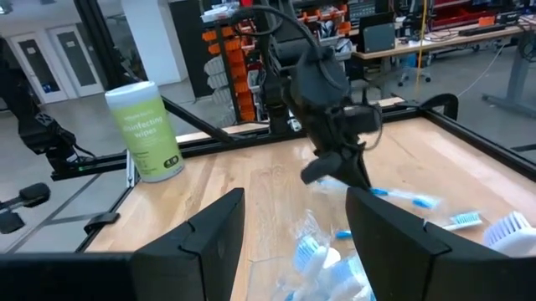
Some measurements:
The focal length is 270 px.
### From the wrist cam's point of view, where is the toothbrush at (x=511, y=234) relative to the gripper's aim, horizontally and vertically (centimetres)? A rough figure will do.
right 11 centimetres; down 3 centimetres

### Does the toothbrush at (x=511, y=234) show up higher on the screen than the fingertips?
no

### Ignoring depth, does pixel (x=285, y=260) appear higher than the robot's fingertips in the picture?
no

